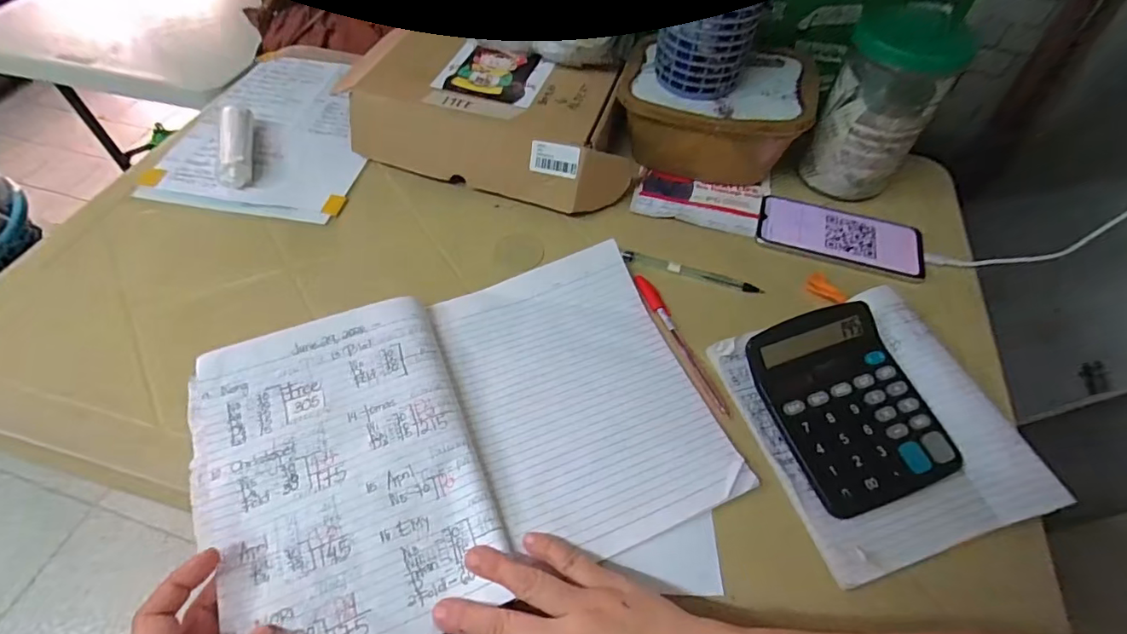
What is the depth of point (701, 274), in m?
0.489
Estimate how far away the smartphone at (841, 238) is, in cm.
52.2
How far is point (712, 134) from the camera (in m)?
0.508
